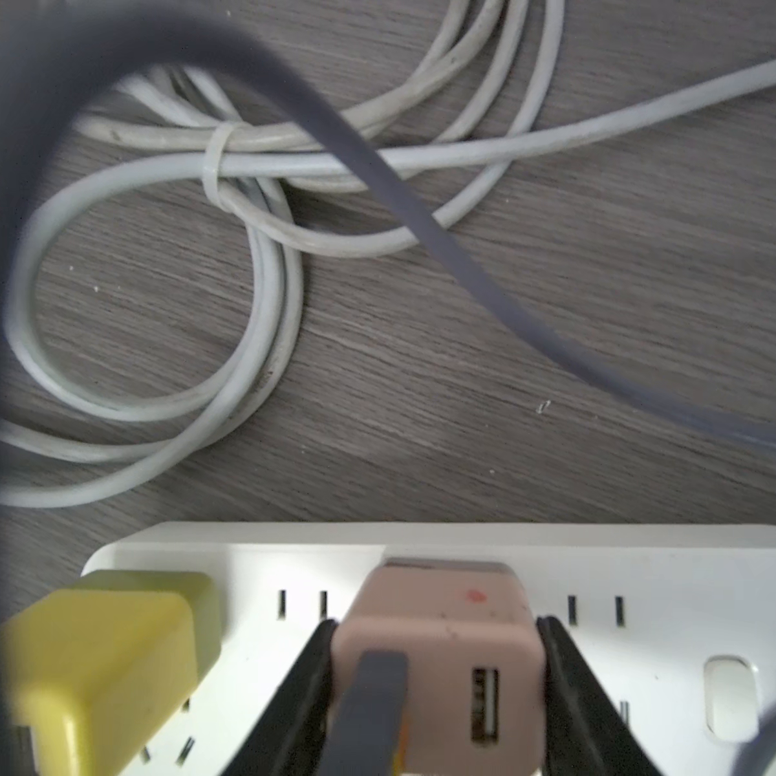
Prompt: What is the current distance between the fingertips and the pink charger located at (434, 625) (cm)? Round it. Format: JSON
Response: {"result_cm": 2}

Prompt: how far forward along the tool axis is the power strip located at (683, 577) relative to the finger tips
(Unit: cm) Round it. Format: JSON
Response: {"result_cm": 2}

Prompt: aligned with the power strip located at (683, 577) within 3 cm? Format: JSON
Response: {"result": false}

